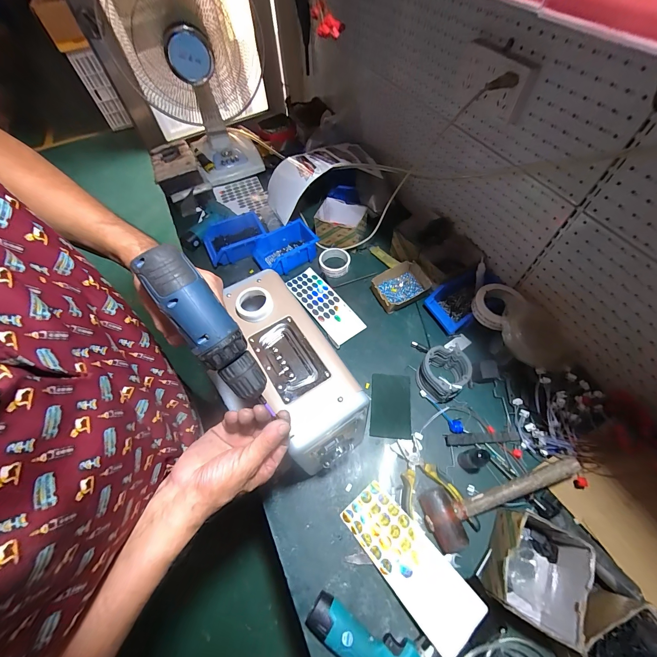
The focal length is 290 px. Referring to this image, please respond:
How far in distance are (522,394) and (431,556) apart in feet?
1.259

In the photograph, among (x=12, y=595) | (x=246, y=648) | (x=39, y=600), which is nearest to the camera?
(x=12, y=595)

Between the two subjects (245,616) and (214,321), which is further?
(245,616)

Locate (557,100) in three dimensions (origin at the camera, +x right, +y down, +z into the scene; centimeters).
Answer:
(39.4, -39.3, 50.8)

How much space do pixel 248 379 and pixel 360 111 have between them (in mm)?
1161

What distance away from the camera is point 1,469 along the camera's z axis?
6.51 inches

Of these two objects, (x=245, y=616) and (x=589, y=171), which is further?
(x=245, y=616)

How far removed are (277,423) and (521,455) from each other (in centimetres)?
54.9

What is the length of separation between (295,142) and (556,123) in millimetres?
952

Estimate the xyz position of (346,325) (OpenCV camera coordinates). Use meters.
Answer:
(0.047, -0.007, 0.796)

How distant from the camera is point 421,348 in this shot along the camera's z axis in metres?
0.750

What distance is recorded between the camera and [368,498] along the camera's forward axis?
1.906ft

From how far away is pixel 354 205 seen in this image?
0.896 meters

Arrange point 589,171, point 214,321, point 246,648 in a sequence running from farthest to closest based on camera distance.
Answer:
point 246,648
point 589,171
point 214,321

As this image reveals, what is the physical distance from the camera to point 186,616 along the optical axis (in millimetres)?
1056

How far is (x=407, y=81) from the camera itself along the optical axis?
2.576ft

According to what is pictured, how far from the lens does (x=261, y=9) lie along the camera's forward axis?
3.934 ft

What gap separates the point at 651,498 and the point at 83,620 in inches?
30.87

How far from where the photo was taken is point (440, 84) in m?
0.702

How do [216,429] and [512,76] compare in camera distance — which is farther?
[512,76]

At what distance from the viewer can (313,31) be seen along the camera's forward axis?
100.4 cm

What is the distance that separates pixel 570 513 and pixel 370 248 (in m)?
0.782

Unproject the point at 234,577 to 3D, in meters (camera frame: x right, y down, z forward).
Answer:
(-0.344, 0.913, 1.082)
